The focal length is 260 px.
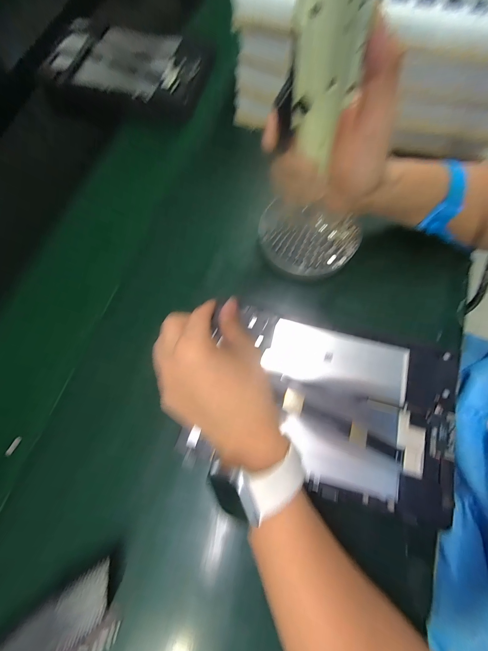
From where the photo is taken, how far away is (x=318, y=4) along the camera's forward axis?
0.449 ft

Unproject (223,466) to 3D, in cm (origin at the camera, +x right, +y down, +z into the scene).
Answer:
(-1.5, 10.3, 19.3)

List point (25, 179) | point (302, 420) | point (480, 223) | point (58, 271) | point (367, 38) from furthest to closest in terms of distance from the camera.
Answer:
1. point (58, 271)
2. point (25, 179)
3. point (480, 223)
4. point (302, 420)
5. point (367, 38)

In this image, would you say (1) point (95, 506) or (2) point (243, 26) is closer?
(2) point (243, 26)

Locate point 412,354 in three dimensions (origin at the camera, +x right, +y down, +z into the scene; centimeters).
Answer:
(16.5, 2.9, 25.8)

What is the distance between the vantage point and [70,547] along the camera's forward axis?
293 millimetres

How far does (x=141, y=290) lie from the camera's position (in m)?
0.515

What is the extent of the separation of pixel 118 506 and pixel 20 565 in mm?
105

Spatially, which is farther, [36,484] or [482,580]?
[36,484]

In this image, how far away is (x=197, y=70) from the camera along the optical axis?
377mm

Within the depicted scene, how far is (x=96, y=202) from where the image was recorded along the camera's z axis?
17.60 inches

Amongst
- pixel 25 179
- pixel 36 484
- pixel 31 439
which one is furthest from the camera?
pixel 25 179

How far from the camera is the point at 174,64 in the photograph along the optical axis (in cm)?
38.8

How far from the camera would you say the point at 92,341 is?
1.597ft

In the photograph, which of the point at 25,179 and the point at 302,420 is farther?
the point at 25,179

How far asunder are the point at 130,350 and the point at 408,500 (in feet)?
1.552

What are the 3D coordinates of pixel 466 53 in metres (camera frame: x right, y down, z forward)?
(0.217, -0.266, 0.258)

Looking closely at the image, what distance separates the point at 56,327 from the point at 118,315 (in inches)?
4.02

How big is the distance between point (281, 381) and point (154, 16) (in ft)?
3.893

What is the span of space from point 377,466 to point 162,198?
1.534ft

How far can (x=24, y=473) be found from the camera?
1.095ft

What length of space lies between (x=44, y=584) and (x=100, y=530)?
0.068 m

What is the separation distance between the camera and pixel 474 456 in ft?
0.925
